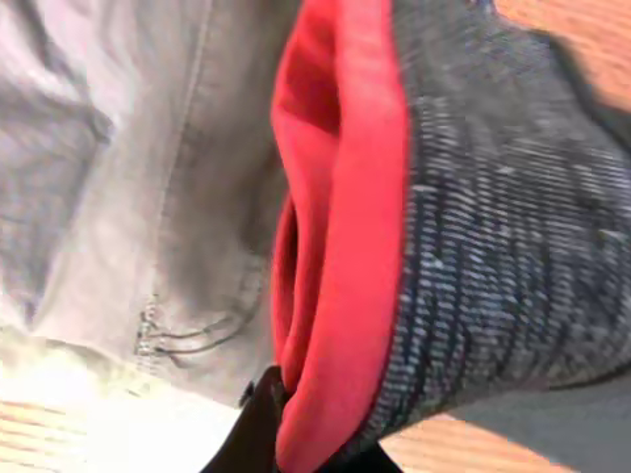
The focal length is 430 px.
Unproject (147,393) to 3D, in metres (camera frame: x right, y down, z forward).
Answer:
(-0.072, 0.068, 0.181)

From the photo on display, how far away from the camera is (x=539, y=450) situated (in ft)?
0.815

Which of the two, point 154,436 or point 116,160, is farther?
point 154,436

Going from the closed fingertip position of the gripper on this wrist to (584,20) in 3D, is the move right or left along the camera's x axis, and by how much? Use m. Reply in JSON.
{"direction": "right", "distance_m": 0.156}

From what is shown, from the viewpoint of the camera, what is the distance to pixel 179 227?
0.155m

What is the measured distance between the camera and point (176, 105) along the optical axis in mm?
163

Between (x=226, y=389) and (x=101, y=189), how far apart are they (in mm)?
95

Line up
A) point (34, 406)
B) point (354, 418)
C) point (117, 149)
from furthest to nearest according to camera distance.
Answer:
point (34, 406), point (117, 149), point (354, 418)

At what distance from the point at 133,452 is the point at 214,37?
20.1cm

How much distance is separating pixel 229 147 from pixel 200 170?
0.52 inches

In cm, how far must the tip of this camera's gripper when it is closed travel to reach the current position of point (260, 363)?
7.0

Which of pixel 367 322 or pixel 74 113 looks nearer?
pixel 367 322

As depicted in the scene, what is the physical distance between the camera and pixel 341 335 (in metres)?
0.068

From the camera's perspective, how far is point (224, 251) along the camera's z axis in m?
0.157

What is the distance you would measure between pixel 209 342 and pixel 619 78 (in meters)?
0.267

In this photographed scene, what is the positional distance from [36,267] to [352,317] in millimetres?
151

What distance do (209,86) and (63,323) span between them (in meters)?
0.111

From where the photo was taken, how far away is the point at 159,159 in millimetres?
162

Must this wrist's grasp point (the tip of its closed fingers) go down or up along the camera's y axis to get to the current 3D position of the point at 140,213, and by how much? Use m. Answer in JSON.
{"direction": "up", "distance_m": 0.043}

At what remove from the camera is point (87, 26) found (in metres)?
0.167

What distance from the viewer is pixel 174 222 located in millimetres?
155

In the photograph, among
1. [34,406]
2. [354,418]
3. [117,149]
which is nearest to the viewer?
[354,418]

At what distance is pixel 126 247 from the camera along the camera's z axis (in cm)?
16.0

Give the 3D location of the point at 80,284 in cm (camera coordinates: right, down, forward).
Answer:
(-9.3, 1.9, 16.4)

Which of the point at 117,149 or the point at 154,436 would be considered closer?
the point at 117,149

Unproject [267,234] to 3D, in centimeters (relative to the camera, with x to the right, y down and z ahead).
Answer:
(-1.8, -0.1, 15.8)

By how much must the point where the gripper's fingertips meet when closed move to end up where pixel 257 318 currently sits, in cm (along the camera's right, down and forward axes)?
(-1.8, -0.3, 6.6)
